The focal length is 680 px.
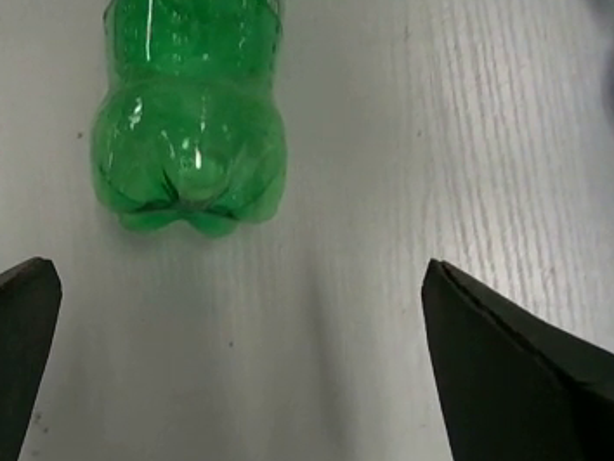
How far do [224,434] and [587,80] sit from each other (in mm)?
184

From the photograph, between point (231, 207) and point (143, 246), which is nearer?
point (231, 207)

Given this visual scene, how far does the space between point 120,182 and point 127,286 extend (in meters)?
0.063

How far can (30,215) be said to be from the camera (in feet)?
0.837

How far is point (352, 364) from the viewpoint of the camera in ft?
0.814

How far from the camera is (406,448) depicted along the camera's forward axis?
0.807 feet

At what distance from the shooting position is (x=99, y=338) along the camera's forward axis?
25.2 centimetres

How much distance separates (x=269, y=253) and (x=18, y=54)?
127 mm

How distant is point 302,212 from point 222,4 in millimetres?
83

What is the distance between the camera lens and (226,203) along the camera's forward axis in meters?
0.204

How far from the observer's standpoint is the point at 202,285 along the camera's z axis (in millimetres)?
252

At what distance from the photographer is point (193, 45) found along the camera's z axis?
0.203 m

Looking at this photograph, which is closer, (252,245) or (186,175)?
(186,175)

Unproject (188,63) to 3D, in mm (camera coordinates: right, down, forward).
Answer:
(-36, -51, 204)

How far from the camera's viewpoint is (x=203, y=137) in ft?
0.645

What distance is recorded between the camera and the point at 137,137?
199 millimetres

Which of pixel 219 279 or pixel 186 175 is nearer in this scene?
pixel 186 175

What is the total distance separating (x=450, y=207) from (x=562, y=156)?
4.4cm

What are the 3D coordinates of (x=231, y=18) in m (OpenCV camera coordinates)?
(-0.023, -0.065, 0.205)

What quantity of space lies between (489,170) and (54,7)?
17.9 cm

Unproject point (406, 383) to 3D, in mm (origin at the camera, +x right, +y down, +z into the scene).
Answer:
(35, 55, 247)
